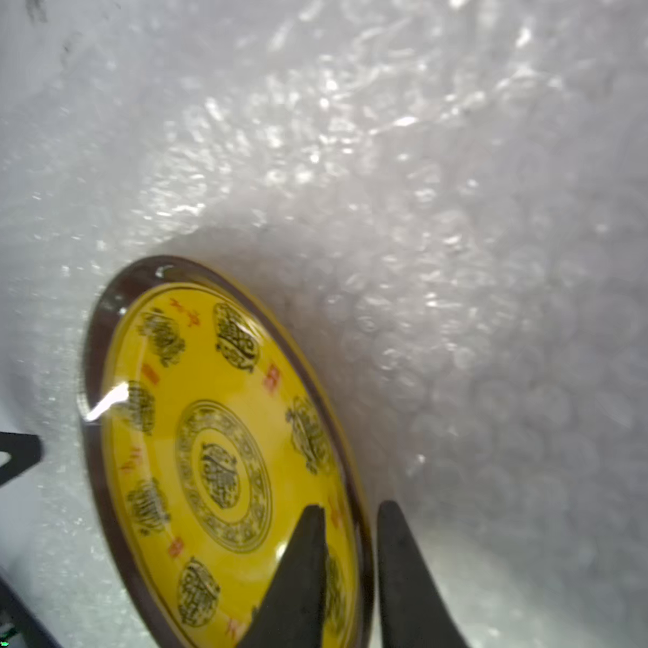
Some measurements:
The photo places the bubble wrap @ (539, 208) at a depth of 0.082 metres.
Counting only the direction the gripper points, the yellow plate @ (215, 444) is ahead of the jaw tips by 0.044 metres.
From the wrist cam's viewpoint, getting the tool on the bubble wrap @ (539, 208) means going up.
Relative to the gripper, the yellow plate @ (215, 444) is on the left.
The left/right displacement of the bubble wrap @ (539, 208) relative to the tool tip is 0.042 metres to the right.
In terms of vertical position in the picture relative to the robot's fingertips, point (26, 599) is further down.
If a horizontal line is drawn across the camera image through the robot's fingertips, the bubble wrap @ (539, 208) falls above it.
